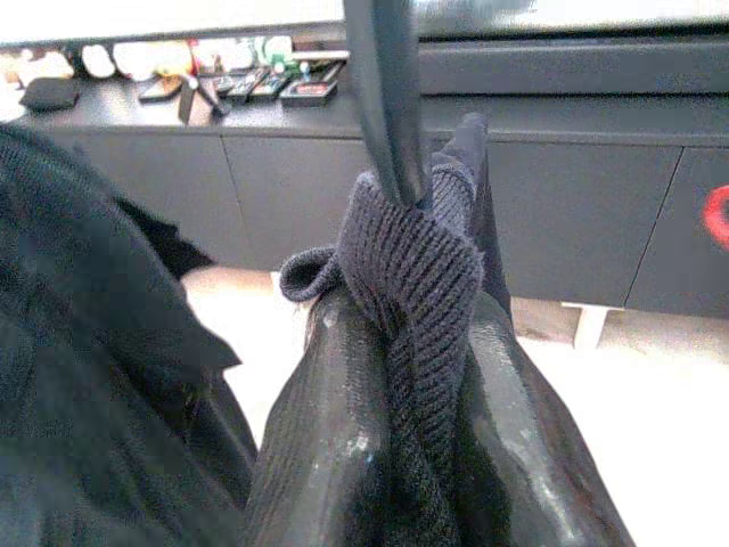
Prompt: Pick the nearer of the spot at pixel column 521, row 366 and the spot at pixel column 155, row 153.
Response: spot at pixel column 521, row 366

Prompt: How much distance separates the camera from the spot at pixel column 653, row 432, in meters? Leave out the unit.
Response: 0.857

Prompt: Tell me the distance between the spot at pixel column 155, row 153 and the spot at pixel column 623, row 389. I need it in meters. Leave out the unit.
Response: 1.046

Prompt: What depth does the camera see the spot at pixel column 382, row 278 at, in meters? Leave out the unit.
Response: 0.063

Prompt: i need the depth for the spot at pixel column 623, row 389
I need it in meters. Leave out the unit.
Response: 0.931

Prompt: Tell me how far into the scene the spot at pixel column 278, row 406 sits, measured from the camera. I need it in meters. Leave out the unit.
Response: 0.066

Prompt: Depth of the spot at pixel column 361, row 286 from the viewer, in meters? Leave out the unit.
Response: 0.067

